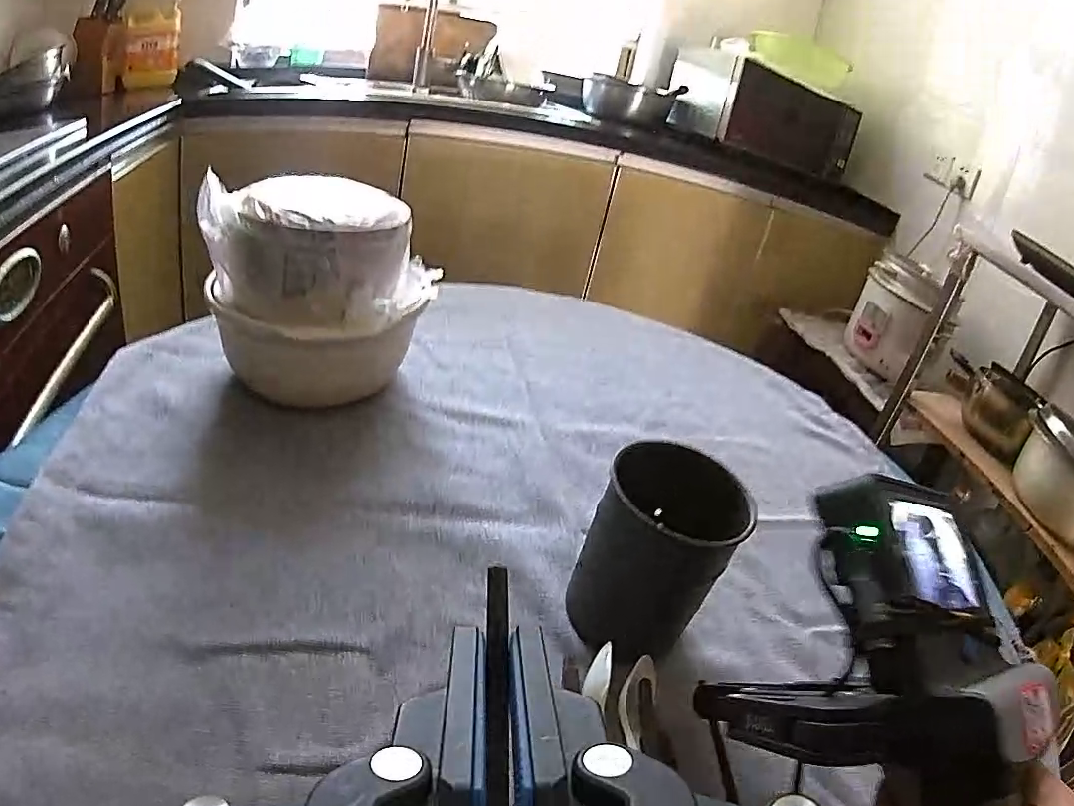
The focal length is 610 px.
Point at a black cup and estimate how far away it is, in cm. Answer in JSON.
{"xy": [660, 559], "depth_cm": 28.1}
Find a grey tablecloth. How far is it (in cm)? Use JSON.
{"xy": [250, 559], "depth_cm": 33.9}
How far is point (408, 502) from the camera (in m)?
0.402
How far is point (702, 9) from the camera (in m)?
1.302
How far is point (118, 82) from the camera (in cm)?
105.9
